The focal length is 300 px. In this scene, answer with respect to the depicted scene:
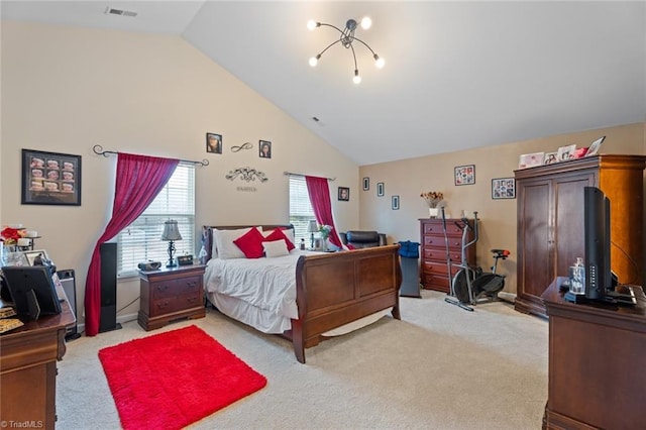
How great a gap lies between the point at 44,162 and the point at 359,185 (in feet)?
17.6

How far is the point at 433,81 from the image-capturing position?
12.8 feet

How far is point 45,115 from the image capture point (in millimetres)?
3225

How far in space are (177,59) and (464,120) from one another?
4.28 m

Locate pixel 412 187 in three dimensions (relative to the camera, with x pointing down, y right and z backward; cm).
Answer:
(-56, 179, -595)

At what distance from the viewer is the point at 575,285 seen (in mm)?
1848

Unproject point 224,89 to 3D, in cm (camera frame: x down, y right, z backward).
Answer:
(-196, -153, -462)

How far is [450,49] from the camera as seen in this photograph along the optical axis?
340cm

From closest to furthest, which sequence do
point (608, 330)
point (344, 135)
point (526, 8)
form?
point (608, 330) → point (526, 8) → point (344, 135)

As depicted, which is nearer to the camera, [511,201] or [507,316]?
[507,316]

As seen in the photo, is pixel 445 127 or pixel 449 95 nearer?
pixel 449 95

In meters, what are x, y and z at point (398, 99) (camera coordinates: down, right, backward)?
(-1.72, 1.12, -4.41)

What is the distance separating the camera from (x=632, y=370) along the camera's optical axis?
59.6 inches

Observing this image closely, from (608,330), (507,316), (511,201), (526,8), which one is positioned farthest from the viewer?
(511,201)

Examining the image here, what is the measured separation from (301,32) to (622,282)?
462cm

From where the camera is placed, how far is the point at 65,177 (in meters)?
3.34

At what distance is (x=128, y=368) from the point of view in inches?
102

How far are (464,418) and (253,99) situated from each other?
16.2 feet

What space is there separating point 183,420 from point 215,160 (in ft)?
11.4

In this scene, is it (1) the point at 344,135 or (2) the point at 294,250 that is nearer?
(2) the point at 294,250

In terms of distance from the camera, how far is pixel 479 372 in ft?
8.23

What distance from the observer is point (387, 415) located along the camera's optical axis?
1.97m

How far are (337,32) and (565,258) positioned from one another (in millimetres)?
3885
